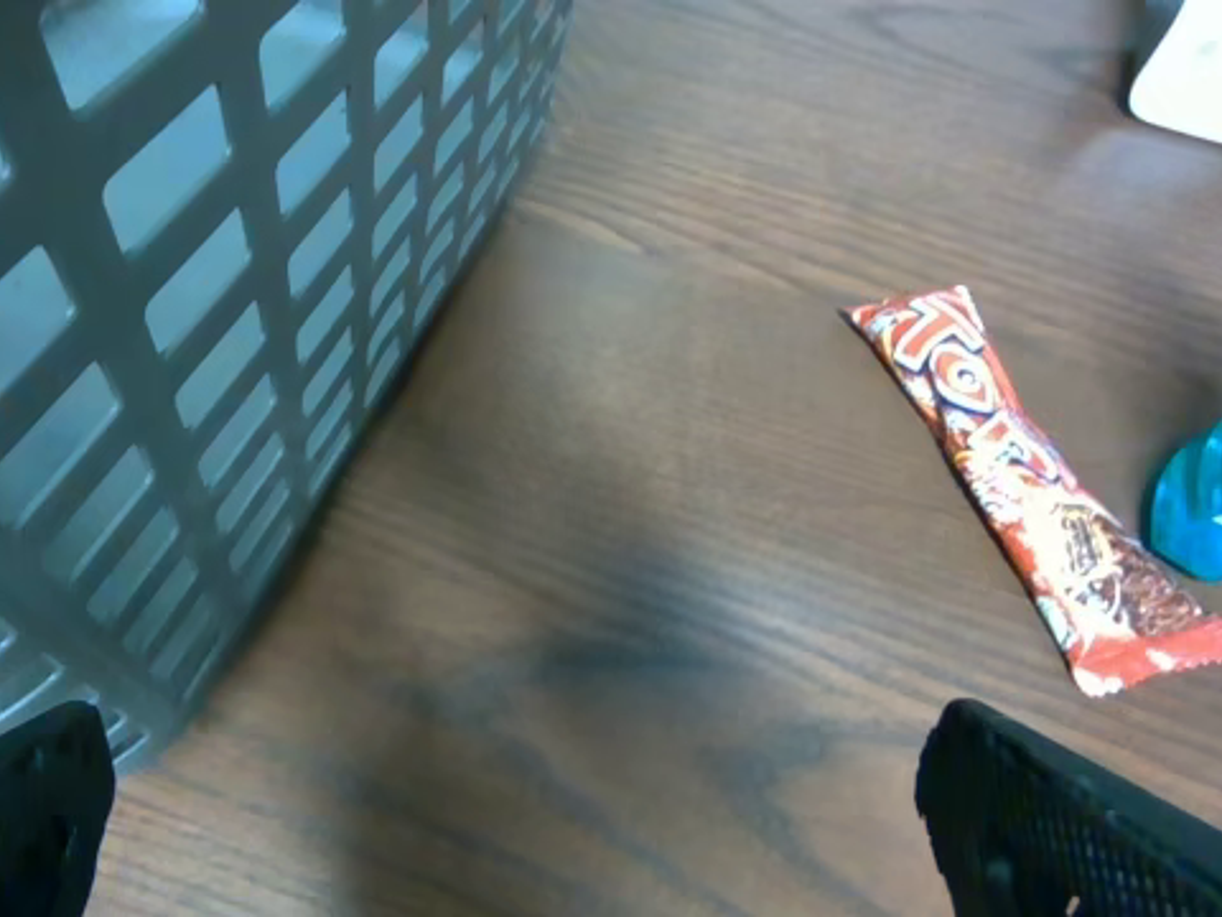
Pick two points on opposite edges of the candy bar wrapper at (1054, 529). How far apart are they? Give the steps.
Actual size ≈ 16.6 cm
Edges: (878, 303), (1166, 672)
Size in the image = √((1166 - 878)² + (672 - 303)²) = 468 px
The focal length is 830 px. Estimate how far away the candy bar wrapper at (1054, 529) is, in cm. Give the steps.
Distance = focal length × actual size / size in the image = 830 × 16.6 / 468 = 29.4 cm
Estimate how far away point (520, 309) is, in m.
0.351
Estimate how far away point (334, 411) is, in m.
0.256
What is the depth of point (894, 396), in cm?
33.8
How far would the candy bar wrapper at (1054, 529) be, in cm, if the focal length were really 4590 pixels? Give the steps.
Distance = focal length × actual size / size in the image = 4590 × 16.6 / 468 = 162.8 cm
